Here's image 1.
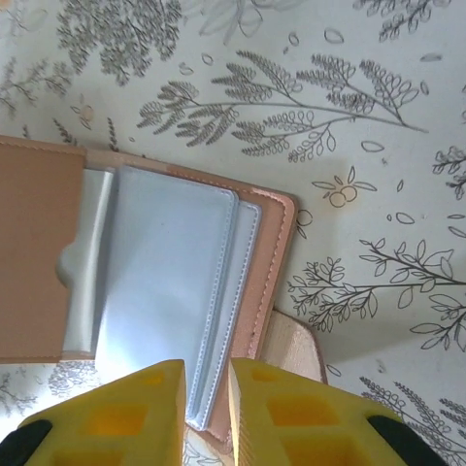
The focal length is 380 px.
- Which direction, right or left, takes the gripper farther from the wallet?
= right
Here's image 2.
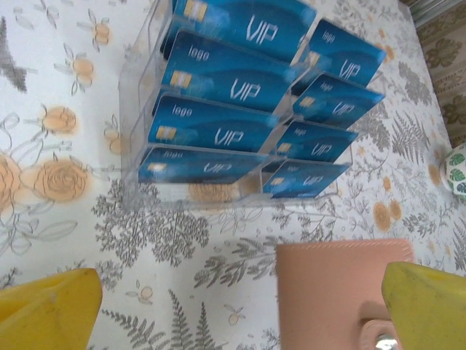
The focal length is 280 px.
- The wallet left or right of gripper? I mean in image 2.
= right
